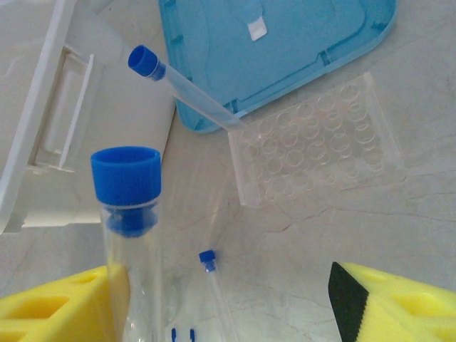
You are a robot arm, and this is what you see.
* **Euclidean distance to the lid seen at (304, 39) from fingertips:** 271 mm.
* **distance from fingertips to the blue-capped tube seen at (127, 174):** 53 mm.
* **Wrist camera up/down from the gripper's centerline toward the blue cap seen at (144, 62):** Up.
* **lateral move to align with the blue cap seen at (144, 62):** Left: 48 mm.
* **distance camera to the blue cap seen at (144, 62):** 161 mm.
